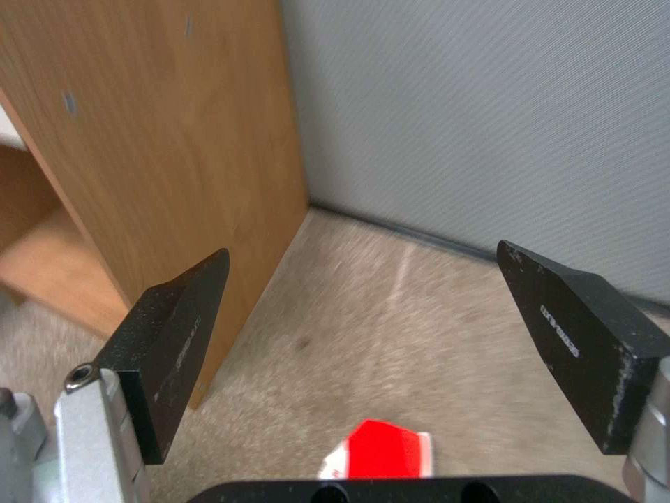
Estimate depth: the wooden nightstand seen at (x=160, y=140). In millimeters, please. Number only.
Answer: 305
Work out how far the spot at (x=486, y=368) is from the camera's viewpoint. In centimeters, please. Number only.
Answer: 42.2
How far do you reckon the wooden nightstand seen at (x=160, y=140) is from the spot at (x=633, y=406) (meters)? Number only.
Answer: 0.338
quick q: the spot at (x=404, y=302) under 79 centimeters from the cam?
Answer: yes
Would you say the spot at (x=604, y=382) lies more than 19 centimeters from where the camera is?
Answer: no
